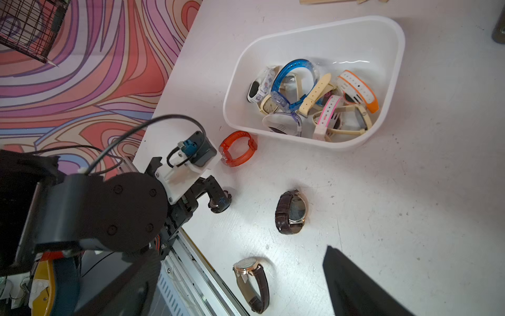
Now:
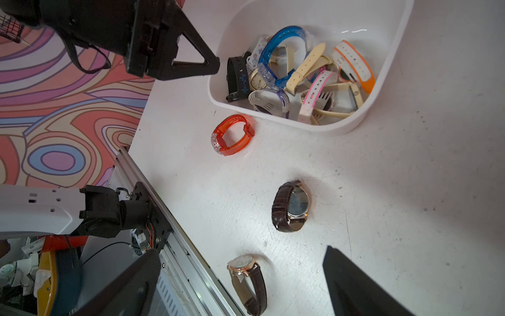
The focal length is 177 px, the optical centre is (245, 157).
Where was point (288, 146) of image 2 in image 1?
[287, 159]
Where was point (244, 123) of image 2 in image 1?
[248, 138]
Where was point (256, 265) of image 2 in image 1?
[259, 265]
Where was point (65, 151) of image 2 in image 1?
[71, 160]
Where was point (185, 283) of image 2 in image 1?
[190, 287]
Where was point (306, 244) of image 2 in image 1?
[304, 246]
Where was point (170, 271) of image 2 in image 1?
[176, 276]
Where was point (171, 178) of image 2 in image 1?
hidden
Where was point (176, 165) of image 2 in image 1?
hidden
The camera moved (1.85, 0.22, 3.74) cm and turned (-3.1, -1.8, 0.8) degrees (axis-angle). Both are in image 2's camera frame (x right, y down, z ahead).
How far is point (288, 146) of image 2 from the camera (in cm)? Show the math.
Same point in image 1: (287, 159)
Lens distortion: small
Without the rotation = (287, 159) rotated by (3.1, 1.8, -0.8) degrees = (293, 149)
Disparity in x = 293 - 288 = 5 px, too small to triangulate
Estimated depth ~ 27.3 cm
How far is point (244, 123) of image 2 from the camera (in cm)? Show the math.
Same point in image 1: (248, 138)
Lens distortion: small
Without the rotation = (248, 138) rotated by (3.1, 1.8, -0.8) degrees = (253, 128)
Disparity in x = 253 - 244 = 9 px, too small to triangulate
Estimated depth ~ 33.0 cm
